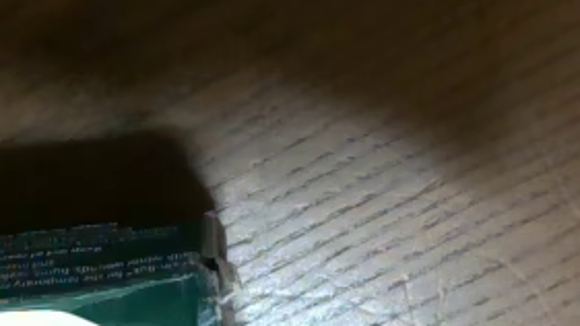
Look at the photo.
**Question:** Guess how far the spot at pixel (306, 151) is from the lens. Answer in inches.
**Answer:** 4.6

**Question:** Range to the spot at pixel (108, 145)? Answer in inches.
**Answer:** 4.4

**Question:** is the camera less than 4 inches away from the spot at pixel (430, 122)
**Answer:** no

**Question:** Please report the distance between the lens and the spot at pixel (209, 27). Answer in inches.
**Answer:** 4.3

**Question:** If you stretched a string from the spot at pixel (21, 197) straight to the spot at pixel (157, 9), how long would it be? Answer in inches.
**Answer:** 1.5

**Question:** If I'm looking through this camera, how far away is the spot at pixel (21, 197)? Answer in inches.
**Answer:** 4.4

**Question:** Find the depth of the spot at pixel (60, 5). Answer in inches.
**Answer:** 4.2

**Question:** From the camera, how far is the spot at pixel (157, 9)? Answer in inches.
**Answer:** 4.3

